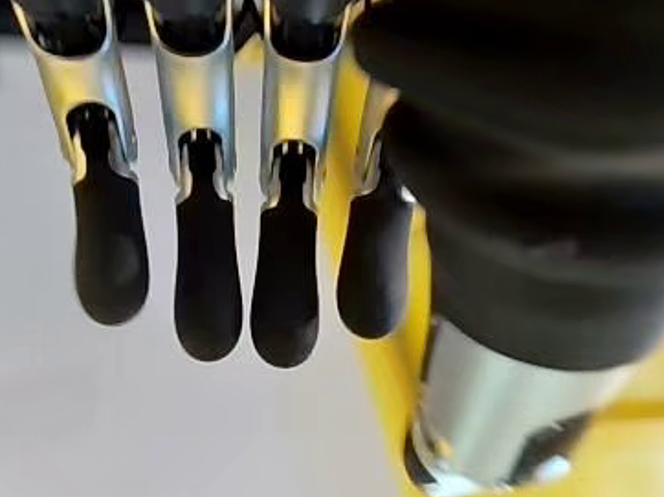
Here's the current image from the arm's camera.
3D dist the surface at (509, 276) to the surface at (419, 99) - 3.1 centimetres
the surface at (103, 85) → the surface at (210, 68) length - 2.3 centimetres
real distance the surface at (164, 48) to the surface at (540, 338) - 9.1 centimetres
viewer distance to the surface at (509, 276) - 8.3 centimetres
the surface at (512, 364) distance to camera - 9.9 centimetres
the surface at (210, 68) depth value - 12.4 centimetres
